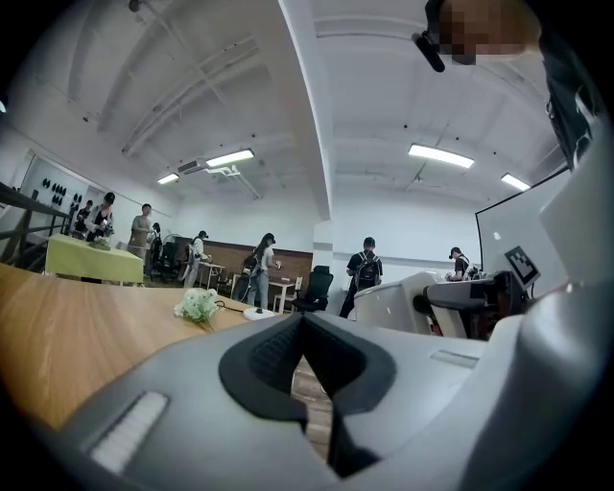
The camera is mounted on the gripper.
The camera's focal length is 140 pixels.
Estimate how far from the lens pixel (333,273) is. Give it in metres.
3.29 meters
If I'm looking through this camera, how far away is pixel (291,198) (metres)?
3.94 meters
How far would I have to move to get from pixel (281,289) to pixel (386,161) in a straight line (metres)?
3.76 meters
How far does pixel (386,161) lie from the point of view of this shot (metres)?
2.70 meters
Quick one: pixel (244,194) nearer the lens than pixel (281,289)? Write 1 for yes and 0 for no.
0
I want to know how far pixel (333,273) is from pixel (301,220). Give it in metres.
1.59 meters
